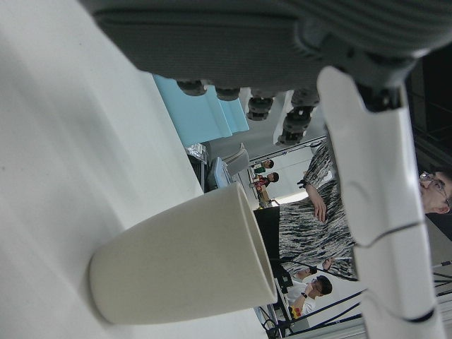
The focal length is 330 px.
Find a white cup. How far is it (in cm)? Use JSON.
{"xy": [193, 261], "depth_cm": 17.4}
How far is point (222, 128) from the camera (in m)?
0.567
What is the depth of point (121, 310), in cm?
19.3
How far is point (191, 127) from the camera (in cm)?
56.8
